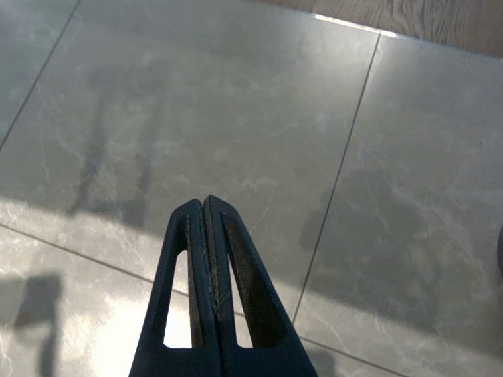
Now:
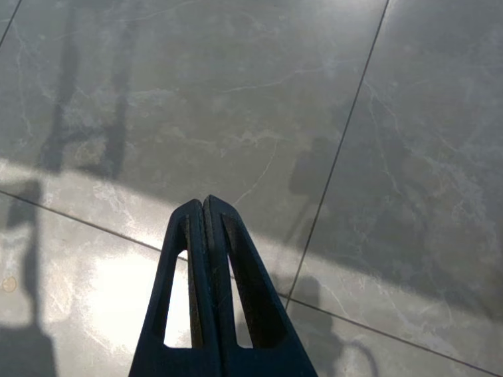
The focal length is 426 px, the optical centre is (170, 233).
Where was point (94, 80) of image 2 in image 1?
[108, 133]
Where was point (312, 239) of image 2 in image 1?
[310, 276]
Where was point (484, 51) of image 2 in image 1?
[460, 107]
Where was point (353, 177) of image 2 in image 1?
[347, 219]
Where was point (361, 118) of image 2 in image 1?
[352, 166]
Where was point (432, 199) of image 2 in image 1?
[422, 239]
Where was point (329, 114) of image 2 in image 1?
[322, 163]
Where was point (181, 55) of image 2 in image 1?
[187, 111]
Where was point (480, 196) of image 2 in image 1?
[467, 236]
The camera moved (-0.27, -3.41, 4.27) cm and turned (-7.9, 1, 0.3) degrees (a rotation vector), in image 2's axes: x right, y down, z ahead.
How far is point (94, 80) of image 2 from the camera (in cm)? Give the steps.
Match in image 1: (108, 133)
Lens distortion: small
Corrected for the turn = (108, 133) rotated by (7.9, -1, -0.3) degrees = (97, 69)
Shift in y = 69 - 80 = -11 px
Pixels from centre = 69 - 233 = -164 px
Depth = (focal length * move down - pixels from centre * move ahead) / shift = (426 * (-3.41) - (-164) * 4.27) / (-11) = (-1452.66 - (-700.28)) / (-11) = -752.38 / (-11) = 68.4 cm
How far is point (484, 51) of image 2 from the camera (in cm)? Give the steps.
Match in image 1: (460, 107)
Lens distortion: too large to triangulate
Depth by eye ≈ 65.4 cm
